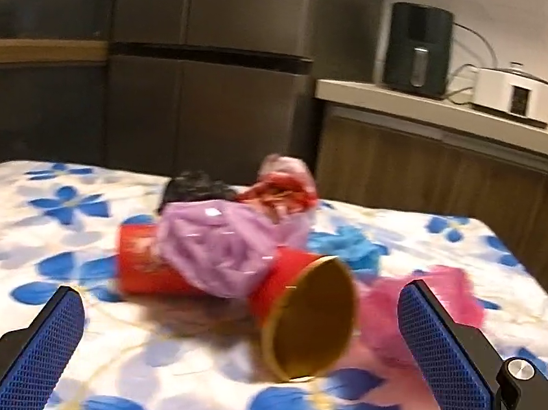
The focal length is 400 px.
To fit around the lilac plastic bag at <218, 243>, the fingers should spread 7.6 centimetres.
